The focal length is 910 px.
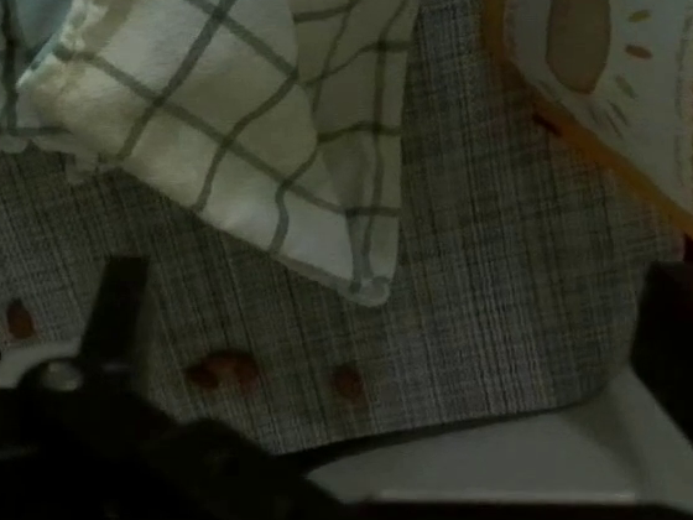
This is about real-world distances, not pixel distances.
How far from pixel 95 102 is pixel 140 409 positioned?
0.688 feet

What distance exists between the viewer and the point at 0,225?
39.1 centimetres

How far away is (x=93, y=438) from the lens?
10.0cm

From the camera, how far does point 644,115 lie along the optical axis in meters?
0.328

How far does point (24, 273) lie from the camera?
0.405m

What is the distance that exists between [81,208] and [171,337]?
0.082 metres

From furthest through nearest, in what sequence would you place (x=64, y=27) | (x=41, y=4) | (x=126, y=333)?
(x=41, y=4) > (x=64, y=27) > (x=126, y=333)

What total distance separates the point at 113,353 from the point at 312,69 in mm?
255

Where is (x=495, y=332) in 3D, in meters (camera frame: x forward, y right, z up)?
(0.489, 0.075, -0.037)

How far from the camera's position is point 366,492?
0.489 meters

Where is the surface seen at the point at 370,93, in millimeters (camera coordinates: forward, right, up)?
(400, 10, 73)

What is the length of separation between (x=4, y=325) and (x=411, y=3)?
0.236 metres

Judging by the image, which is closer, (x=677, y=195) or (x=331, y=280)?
(x=677, y=195)

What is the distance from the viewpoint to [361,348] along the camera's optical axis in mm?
475

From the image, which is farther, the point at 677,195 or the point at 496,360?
the point at 496,360

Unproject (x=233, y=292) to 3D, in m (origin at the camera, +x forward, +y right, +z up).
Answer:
(0.440, -0.056, -0.016)

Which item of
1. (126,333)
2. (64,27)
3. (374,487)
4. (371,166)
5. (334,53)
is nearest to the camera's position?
(126,333)

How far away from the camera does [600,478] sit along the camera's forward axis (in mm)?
481

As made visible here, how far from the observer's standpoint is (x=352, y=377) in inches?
18.95

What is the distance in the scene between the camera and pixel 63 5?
0.990ft

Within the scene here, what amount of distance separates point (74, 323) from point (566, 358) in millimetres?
258

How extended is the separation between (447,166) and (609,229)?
96mm

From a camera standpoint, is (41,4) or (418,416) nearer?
(41,4)
